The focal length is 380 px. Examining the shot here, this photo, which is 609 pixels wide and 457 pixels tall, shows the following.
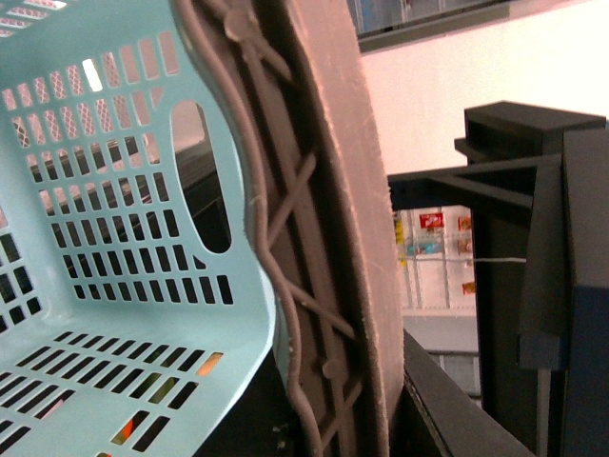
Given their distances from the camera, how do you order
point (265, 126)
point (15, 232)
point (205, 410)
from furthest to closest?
point (15, 232)
point (205, 410)
point (265, 126)

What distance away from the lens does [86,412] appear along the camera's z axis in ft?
0.781

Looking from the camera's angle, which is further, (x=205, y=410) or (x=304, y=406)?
(x=205, y=410)

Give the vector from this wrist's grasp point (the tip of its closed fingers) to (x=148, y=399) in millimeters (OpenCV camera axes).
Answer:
(-108, 86, 139)

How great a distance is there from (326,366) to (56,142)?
30.2 centimetres

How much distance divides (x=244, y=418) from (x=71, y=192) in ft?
0.979

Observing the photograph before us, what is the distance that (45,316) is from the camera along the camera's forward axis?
12.80 inches

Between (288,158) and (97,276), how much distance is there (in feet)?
1.026

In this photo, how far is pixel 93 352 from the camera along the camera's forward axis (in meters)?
0.290

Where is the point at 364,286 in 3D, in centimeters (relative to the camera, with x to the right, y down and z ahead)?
(1.1, 0.9, 6.5)

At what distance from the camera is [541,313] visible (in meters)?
0.273

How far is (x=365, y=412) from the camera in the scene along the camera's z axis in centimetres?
6.8

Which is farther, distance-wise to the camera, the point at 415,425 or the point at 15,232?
the point at 15,232

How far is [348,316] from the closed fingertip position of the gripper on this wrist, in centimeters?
3.5

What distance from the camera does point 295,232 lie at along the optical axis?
0.067m

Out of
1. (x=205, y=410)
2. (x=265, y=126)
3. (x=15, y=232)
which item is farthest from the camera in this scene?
(x=15, y=232)

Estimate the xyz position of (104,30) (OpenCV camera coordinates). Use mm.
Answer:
(-123, -124, 232)

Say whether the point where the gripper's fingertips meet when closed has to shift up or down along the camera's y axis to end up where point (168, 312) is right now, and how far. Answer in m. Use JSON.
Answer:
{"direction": "down", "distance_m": 0.044}

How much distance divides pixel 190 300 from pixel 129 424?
98 millimetres

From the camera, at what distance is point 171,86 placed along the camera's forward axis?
0.244 meters

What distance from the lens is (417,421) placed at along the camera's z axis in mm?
67

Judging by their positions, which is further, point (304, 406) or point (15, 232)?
point (15, 232)

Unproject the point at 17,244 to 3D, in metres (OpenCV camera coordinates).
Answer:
(-0.235, 0.010, 0.308)

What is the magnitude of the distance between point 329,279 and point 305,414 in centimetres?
2.3

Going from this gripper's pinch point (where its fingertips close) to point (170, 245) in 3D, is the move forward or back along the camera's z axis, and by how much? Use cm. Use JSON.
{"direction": "forward", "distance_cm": 18.5}

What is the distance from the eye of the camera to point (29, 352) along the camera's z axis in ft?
0.989

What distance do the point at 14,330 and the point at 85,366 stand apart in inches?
3.07
